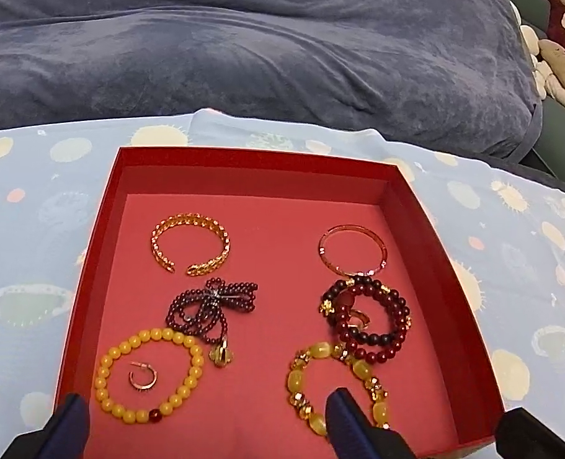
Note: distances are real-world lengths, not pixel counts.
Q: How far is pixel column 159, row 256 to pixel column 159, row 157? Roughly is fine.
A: About 86 mm.
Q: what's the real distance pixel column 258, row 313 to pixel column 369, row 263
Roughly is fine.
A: Just about 107 mm.
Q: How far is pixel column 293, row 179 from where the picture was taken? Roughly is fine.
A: The depth is 330 mm.
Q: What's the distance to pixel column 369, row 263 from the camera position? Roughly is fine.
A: Its depth is about 305 mm.
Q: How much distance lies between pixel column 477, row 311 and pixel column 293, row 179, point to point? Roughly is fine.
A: roughly 195 mm
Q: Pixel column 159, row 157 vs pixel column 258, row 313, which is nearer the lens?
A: Going with pixel column 258, row 313.
